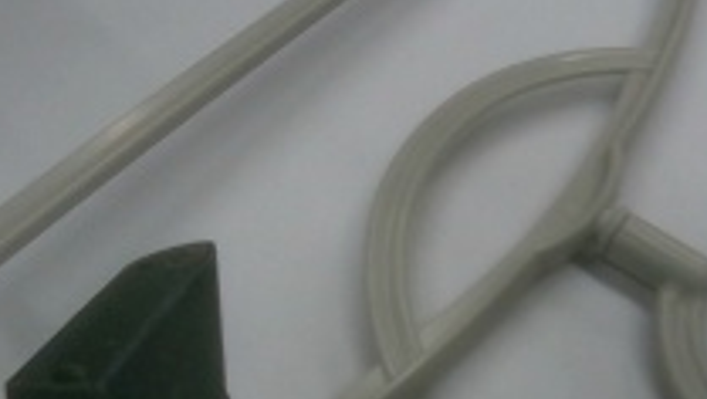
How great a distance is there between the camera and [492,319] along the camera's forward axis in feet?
0.548

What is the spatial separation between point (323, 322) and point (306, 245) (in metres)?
0.023

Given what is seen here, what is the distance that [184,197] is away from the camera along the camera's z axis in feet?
0.647

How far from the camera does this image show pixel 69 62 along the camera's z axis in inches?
9.17

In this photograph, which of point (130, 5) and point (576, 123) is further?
point (130, 5)

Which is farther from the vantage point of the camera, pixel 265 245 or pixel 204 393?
pixel 265 245

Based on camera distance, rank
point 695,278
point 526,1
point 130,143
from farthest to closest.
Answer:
point 526,1
point 130,143
point 695,278

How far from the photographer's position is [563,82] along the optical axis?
0.700 feet

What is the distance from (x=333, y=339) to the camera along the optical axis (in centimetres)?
16.9

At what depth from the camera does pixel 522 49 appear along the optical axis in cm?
22.4

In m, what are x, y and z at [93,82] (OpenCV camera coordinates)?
(-0.077, -0.034, 0.227)

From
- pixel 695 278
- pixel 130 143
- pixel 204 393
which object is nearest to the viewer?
pixel 204 393

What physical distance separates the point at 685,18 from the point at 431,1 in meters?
0.079

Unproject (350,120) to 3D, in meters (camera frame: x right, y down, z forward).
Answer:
(-0.001, -0.022, 0.210)

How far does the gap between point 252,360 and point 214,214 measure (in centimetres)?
4.3

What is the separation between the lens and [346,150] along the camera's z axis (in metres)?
0.204

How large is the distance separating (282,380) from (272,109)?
0.084 metres

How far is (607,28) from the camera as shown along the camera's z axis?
228mm

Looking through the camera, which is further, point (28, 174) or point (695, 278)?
point (28, 174)

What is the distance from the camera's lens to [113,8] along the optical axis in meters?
0.248

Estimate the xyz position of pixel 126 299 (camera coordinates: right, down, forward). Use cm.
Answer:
(-2.5, 1.1, 8.3)

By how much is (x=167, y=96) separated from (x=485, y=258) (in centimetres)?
8.9
